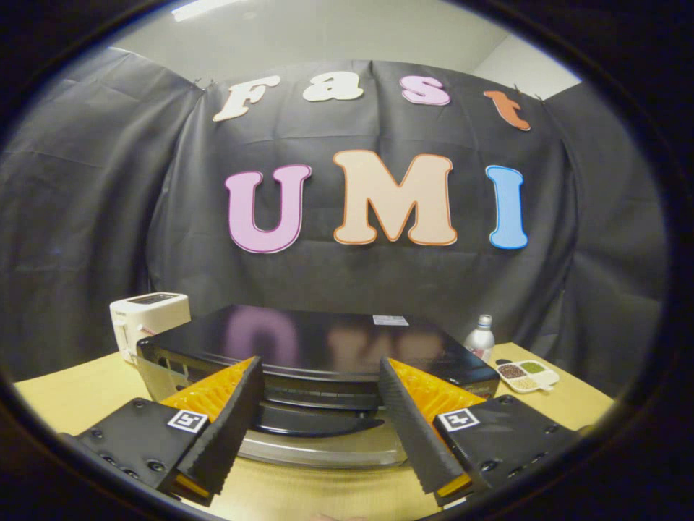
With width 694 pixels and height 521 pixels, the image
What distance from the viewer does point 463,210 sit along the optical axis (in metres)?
0.608

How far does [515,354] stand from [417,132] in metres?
0.824

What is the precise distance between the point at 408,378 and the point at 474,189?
0.681 meters

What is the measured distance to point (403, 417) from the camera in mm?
82

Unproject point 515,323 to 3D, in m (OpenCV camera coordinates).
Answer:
(0.578, 0.231, 0.624)

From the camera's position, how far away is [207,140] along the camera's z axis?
0.697 meters

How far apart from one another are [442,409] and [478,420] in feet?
0.071

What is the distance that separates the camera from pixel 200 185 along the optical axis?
0.690m

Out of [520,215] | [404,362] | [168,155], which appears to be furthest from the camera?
[168,155]

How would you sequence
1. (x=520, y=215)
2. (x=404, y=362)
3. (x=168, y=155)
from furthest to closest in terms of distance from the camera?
(x=168, y=155), (x=520, y=215), (x=404, y=362)

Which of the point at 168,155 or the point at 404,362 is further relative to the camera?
the point at 168,155

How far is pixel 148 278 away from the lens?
678mm

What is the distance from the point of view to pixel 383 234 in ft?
2.037

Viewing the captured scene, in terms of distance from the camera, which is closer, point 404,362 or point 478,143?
point 404,362

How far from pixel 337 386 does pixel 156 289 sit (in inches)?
35.86

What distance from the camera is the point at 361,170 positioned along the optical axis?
2.022 ft

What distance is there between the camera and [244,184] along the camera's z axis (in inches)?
26.29

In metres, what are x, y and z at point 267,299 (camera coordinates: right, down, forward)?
(-0.234, 0.131, 0.667)

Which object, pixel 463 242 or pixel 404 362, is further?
pixel 463 242

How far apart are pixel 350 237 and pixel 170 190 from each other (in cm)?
71.9

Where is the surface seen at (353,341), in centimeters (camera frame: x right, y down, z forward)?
(0.8, 9.5, 23.1)

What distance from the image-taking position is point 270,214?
0.661 meters

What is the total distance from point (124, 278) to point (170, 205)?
0.360 metres
